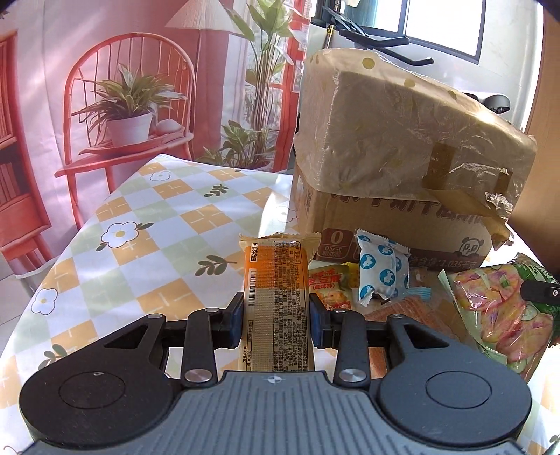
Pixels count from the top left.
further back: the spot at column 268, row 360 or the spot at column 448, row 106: the spot at column 448, row 106
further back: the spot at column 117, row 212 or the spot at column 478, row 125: the spot at column 117, row 212
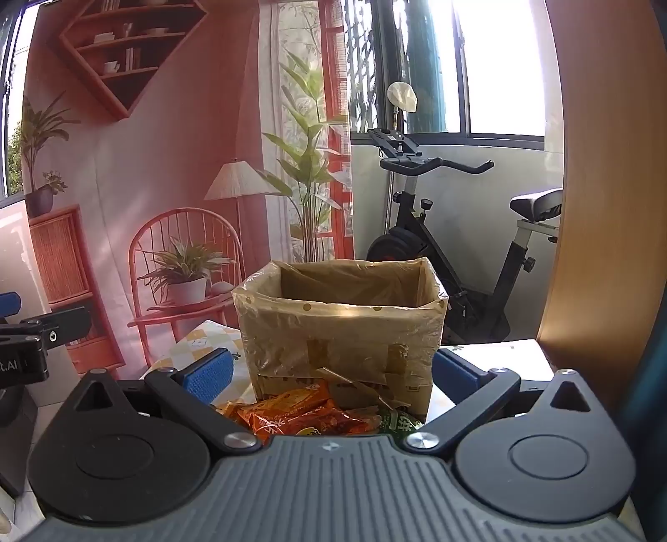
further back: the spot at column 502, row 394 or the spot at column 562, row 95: the spot at column 562, row 95
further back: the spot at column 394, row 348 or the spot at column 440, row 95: the spot at column 440, row 95
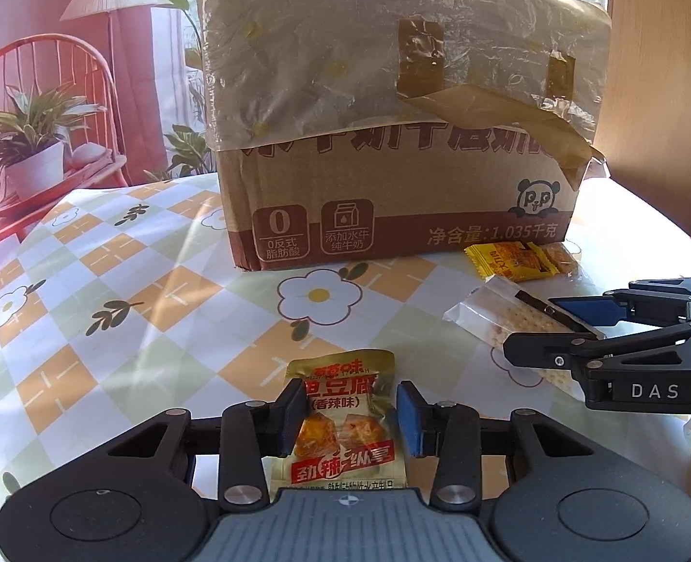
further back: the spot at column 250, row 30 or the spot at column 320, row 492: the spot at column 250, row 30
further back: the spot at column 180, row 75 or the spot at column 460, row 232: the spot at column 180, row 75
